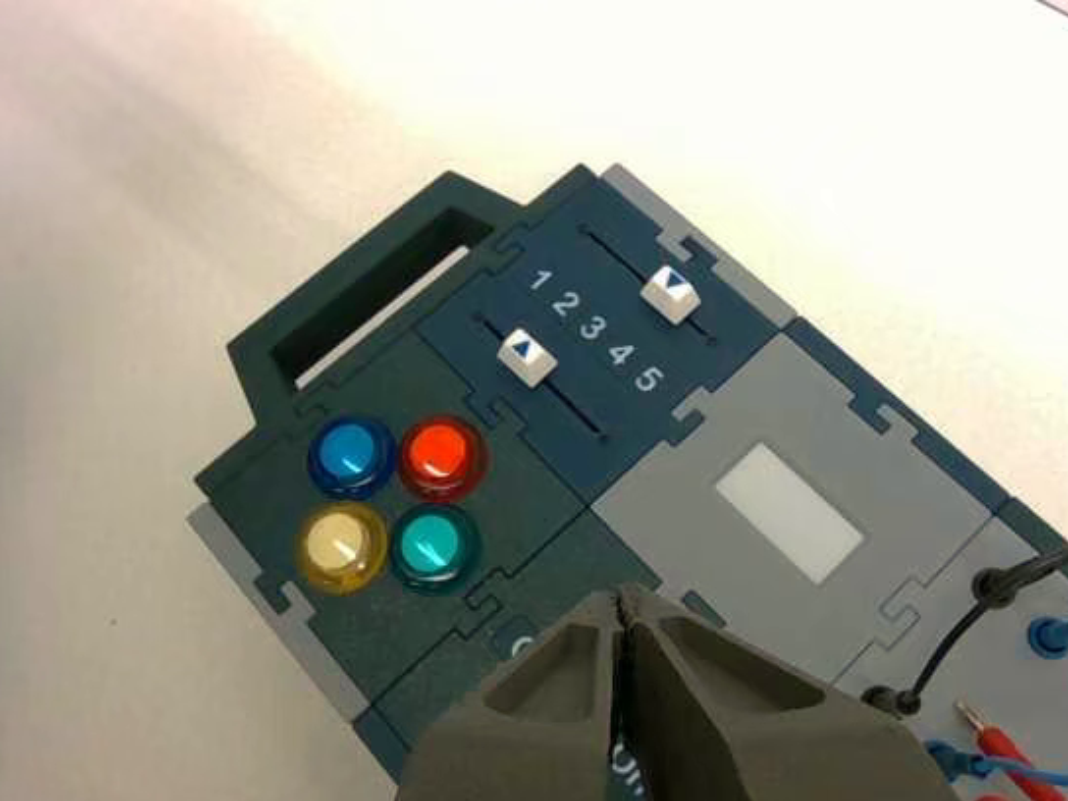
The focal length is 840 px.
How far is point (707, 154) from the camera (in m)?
0.45
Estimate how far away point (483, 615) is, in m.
0.28
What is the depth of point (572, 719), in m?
0.09
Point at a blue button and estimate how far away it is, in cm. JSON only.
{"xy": [352, 450], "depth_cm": 29.7}
